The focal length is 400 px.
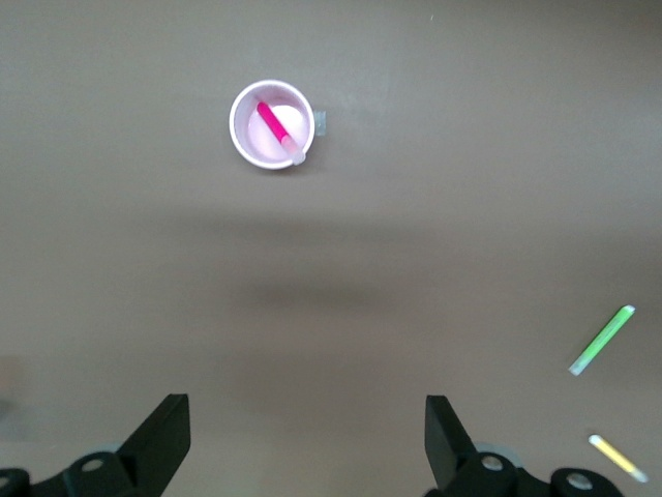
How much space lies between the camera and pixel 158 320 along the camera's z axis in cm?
58.4

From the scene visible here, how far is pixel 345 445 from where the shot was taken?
2.144 feet

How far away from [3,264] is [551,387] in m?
0.838

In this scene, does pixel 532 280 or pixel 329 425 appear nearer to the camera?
pixel 532 280

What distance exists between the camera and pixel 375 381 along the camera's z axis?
2.046ft

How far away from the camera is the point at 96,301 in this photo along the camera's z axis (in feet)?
1.878

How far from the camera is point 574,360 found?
628 mm

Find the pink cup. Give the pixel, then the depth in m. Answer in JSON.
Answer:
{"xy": [243, 140], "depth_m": 0.476}

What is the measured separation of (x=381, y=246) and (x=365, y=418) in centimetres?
28.5

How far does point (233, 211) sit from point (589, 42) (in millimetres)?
509

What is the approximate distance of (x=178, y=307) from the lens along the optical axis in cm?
58.0

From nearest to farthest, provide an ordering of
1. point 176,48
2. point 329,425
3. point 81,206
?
1. point 176,48
2. point 81,206
3. point 329,425

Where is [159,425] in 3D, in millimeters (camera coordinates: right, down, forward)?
(-55, 54, 125)

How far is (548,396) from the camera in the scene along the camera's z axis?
643 mm

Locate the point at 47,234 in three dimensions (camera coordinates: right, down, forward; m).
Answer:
(-0.394, -0.025, 0.545)

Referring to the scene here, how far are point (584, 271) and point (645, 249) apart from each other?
0.093 metres

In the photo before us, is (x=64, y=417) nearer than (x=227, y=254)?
No

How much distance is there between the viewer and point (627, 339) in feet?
2.036
